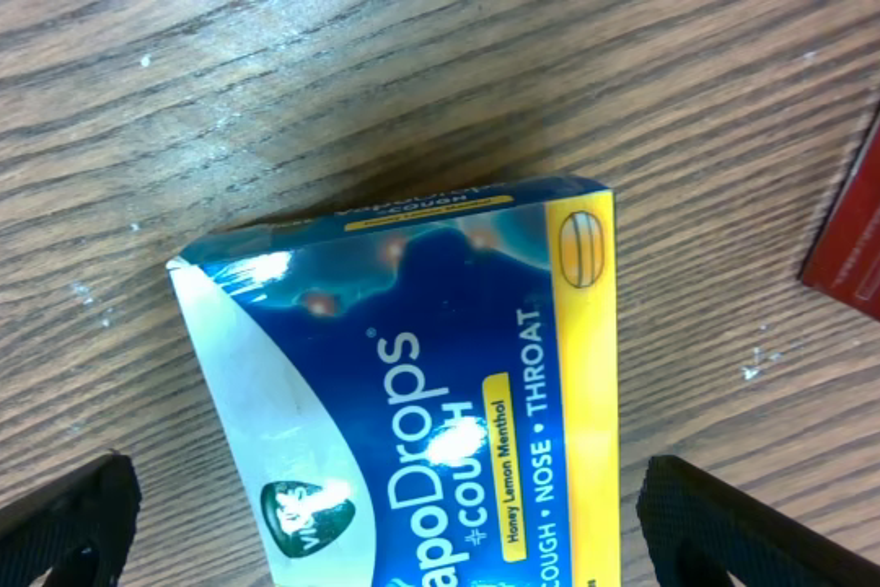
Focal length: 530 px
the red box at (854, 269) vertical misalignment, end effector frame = up 2.7 cm
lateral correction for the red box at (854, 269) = right
